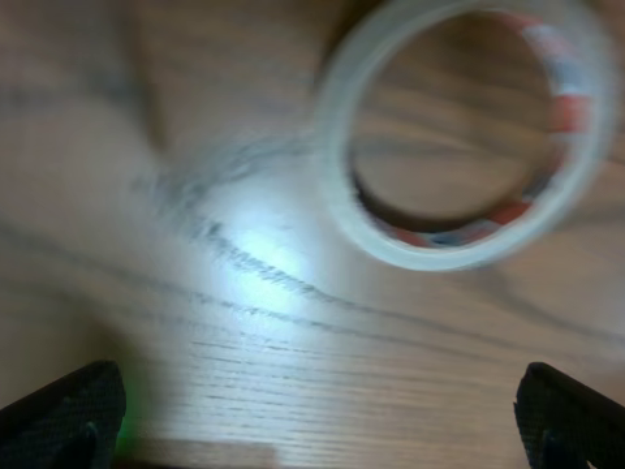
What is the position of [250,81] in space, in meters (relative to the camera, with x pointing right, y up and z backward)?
(-0.018, 0.044, -0.123)

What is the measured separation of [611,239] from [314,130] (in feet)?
0.416

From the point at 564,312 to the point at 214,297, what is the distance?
150 millimetres

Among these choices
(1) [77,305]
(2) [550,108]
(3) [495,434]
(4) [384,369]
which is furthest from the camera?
(3) [495,434]

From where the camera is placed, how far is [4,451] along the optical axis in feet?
0.207

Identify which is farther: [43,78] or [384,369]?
[384,369]

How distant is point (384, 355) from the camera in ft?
0.609

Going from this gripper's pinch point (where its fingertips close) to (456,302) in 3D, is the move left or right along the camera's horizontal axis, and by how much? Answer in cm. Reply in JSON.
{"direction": "right", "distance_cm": 5.9}

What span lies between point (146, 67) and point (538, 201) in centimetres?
13.8

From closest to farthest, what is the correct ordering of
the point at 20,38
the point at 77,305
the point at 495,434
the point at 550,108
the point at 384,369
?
the point at 20,38, the point at 550,108, the point at 77,305, the point at 384,369, the point at 495,434

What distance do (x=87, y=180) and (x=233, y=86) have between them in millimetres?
56

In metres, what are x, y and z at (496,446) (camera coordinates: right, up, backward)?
(0.101, -0.117, -0.230)

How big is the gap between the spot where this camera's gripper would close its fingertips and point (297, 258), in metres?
0.066

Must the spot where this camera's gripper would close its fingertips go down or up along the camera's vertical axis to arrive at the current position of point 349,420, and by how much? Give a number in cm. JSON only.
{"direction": "down", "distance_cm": 5.7}

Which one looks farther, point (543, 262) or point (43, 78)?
point (543, 262)

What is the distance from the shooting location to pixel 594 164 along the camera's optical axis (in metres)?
0.147

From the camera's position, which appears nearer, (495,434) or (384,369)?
(384,369)

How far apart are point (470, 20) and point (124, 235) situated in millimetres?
128

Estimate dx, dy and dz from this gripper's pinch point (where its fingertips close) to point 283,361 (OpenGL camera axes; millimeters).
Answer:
(-13, -21, -86)

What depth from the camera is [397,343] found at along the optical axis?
18.3cm

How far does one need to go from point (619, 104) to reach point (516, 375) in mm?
128

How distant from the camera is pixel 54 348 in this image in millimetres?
167

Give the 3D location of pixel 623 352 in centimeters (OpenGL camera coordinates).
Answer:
(15.0, -5.7, -20.0)

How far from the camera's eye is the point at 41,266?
148 mm

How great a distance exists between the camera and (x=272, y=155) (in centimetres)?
13.5

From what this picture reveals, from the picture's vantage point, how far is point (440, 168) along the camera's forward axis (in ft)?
0.467

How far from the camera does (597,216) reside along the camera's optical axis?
0.159 meters
